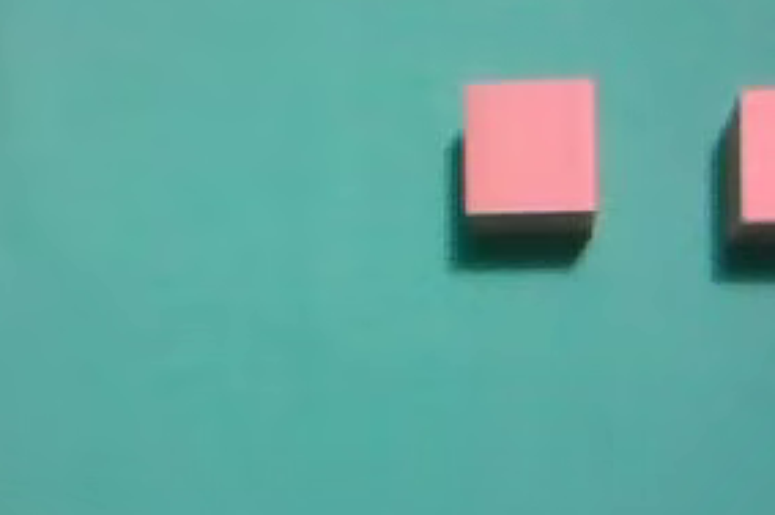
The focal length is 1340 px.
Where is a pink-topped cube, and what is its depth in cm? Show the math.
Position in the image: (529, 160)
Opposite edges: (531, 80), (531, 231)
Size in pixels = 231 − 80 = 151 px
Actual size ≈ 3.4 cm
Depth = focal length × actual size / size in pixels = 1340 × 3.4 / 151 = 30.2 cm
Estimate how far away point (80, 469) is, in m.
0.348
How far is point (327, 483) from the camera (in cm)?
33.6
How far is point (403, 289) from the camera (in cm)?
33.7
